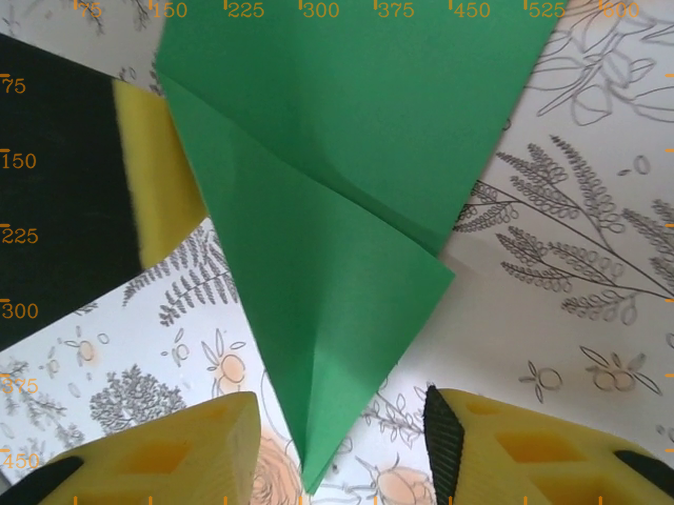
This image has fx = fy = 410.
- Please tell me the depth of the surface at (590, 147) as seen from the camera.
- approximately 103 mm
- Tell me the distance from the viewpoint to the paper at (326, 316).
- approximately 128 mm
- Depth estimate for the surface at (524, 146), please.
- approximately 109 mm
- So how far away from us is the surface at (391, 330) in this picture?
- approximately 125 mm
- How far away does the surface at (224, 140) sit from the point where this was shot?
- approximately 96 mm
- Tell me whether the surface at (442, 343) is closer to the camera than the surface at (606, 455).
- no
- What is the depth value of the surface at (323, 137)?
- approximately 126 mm
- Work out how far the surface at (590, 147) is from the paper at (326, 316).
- approximately 86 mm
